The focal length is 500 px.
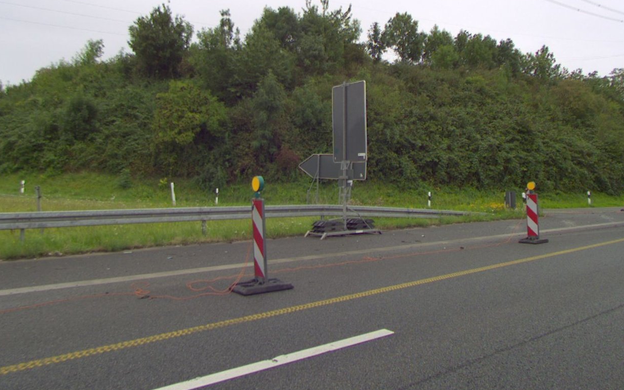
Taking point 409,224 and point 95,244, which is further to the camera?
point 409,224

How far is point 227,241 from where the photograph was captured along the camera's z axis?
11.6 metres

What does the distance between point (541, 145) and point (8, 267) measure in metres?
40.3

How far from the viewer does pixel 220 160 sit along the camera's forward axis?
32430 mm

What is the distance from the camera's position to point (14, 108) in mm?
41376

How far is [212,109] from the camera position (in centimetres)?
3237

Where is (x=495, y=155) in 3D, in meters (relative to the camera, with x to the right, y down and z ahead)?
(13.16, -2.77, 37.01)

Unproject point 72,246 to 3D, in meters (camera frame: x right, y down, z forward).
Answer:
(-4.59, 0.95, 9.41)

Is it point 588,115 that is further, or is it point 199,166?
point 588,115

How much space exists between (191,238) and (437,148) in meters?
27.0

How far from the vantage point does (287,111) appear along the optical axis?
120 feet

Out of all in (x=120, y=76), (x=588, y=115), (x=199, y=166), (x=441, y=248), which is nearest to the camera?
(x=441, y=248)

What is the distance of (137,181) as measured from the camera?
105 ft

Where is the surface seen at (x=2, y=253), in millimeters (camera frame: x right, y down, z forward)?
(-5466, 1000, 8569)

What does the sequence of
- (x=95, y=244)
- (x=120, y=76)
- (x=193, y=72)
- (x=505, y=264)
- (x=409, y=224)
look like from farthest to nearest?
(x=120, y=76), (x=193, y=72), (x=409, y=224), (x=95, y=244), (x=505, y=264)

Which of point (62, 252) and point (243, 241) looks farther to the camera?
point (243, 241)

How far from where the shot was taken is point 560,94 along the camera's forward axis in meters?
52.2

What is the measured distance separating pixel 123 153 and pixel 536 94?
39928 millimetres

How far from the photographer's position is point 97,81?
41.5 meters

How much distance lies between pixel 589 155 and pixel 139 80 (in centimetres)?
3757

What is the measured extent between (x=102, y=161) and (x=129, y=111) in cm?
556

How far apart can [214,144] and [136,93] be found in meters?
9.76

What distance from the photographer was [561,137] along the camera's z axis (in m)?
43.8
